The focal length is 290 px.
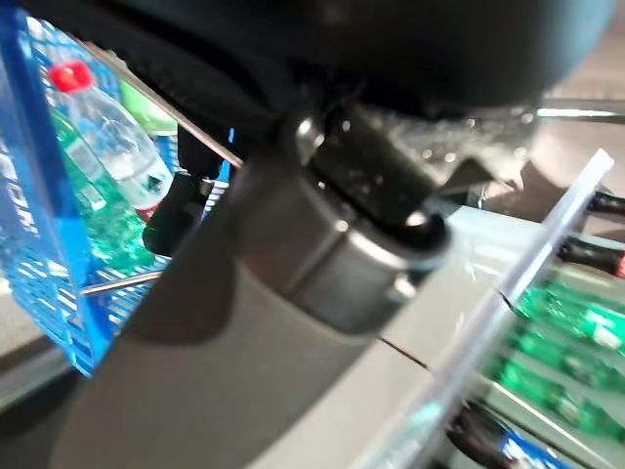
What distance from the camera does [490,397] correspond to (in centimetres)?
57.3

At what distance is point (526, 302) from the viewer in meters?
0.481

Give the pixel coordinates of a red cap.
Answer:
(71, 76)

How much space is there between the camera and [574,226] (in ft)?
1.840

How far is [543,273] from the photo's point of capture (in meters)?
0.497
